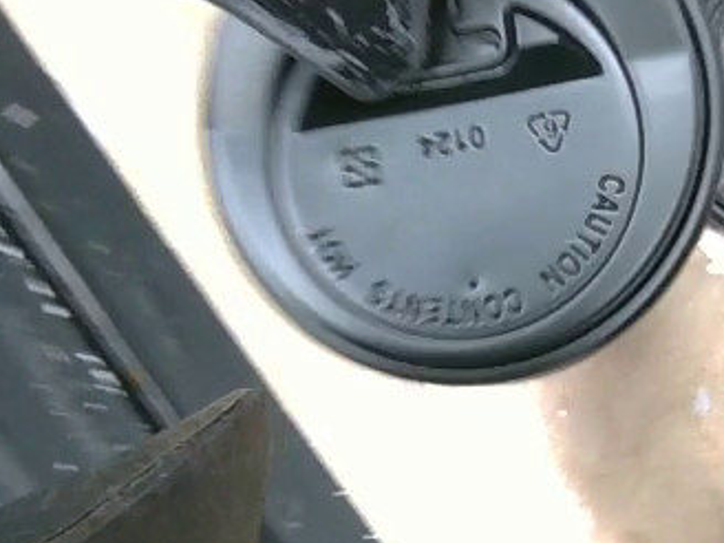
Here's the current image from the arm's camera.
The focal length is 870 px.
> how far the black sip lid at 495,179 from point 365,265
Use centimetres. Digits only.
2.6
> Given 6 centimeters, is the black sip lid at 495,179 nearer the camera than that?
No
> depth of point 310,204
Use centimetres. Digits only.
14.4
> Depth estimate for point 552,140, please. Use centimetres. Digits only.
13.3
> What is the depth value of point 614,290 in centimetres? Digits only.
13.3
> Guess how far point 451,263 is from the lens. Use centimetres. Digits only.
14.0
